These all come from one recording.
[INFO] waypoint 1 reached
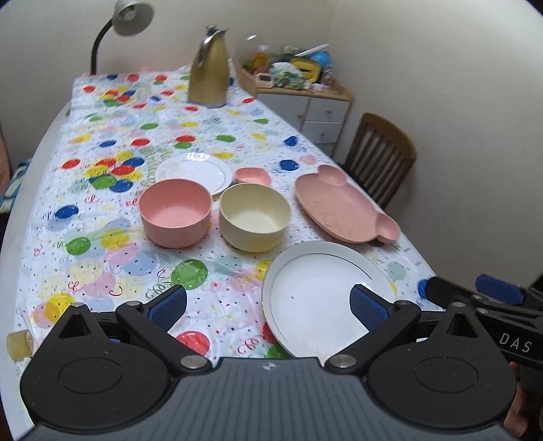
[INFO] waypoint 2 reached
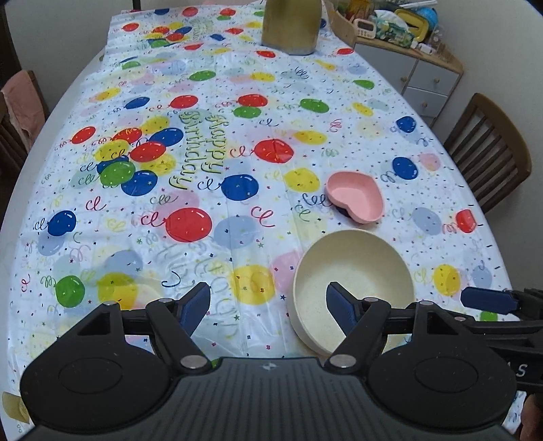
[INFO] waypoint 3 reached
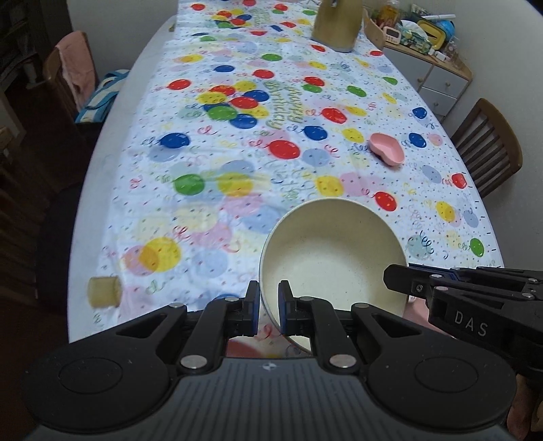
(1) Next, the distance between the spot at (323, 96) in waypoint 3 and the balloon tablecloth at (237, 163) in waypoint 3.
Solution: Taking depth into account, the spot at (323, 96) in waypoint 3 and the balloon tablecloth at (237, 163) in waypoint 3 are 10.3 inches apart.
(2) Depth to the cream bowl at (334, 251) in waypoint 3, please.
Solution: The camera sees the cream bowl at (334, 251) in waypoint 3 at a depth of 7.9 inches.
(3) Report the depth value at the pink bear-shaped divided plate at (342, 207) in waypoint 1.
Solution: Looking through the camera, the pink bear-shaped divided plate at (342, 207) in waypoint 1 is about 20.3 inches away.
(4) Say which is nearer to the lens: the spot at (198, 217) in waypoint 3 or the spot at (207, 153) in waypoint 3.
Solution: Checking the spot at (198, 217) in waypoint 3 against the spot at (207, 153) in waypoint 3, the one with less depth is the spot at (198, 217) in waypoint 3.
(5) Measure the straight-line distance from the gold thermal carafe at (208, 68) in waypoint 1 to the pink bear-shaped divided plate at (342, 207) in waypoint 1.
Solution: The distance of the gold thermal carafe at (208, 68) in waypoint 1 from the pink bear-shaped divided plate at (342, 207) in waypoint 1 is about 23.5 inches.
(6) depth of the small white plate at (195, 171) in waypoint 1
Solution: The estimated depth of the small white plate at (195, 171) in waypoint 1 from the camera is 19.6 inches.
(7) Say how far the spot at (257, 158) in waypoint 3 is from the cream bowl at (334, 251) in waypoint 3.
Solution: The cream bowl at (334, 251) in waypoint 3 lies at a distance from the spot at (257, 158) in waypoint 3 of about 9.1 inches.
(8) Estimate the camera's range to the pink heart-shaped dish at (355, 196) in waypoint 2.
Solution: In camera coordinates, the pink heart-shaped dish at (355, 196) in waypoint 2 has a depth of 11.8 inches.
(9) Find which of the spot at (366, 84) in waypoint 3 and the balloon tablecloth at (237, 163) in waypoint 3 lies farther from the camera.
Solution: Between the spot at (366, 84) in waypoint 3 and the balloon tablecloth at (237, 163) in waypoint 3, the one lying at greater depth is the spot at (366, 84) in waypoint 3.
